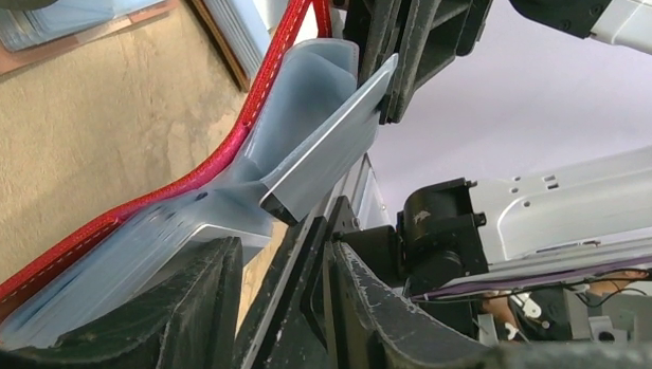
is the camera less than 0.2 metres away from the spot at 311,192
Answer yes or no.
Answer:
yes
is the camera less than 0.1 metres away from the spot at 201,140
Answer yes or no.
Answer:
no
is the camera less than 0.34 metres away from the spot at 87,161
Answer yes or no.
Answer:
yes
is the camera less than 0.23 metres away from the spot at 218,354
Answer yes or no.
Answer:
yes
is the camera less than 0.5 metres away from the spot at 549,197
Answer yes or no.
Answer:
yes
